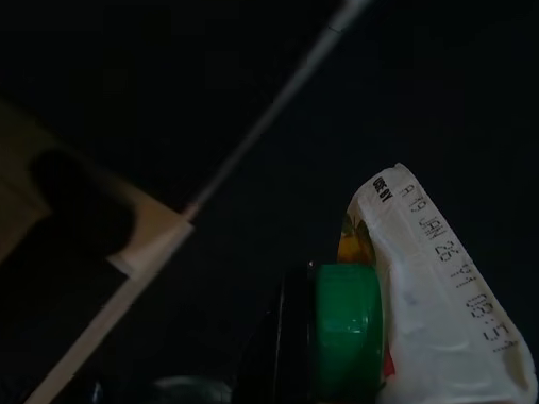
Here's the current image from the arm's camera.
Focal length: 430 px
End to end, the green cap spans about 3 cm.
